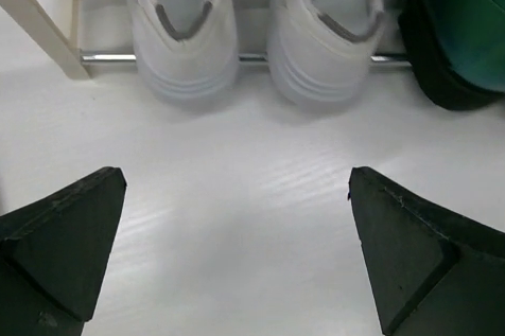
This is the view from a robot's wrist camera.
From this camera angle, which side of the dark green shoe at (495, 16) should you avoid searching to find the white sneaker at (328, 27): left or right? Answer: right
Is the dark green shoe's pixel column index in the image higher than the white sneaker's? Answer: yes
